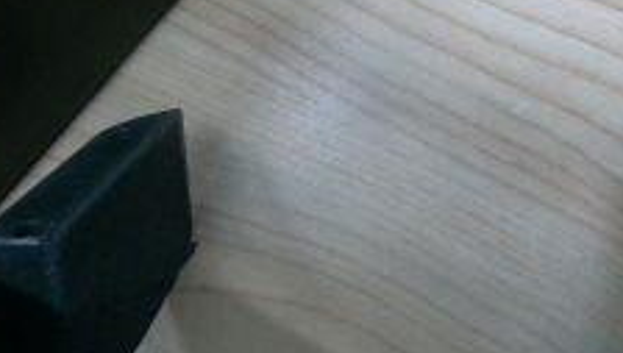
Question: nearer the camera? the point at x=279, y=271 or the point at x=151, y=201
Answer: the point at x=151, y=201

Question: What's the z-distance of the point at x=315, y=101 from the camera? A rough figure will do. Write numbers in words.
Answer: eleven centimetres

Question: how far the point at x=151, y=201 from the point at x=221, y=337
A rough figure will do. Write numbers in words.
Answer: three centimetres

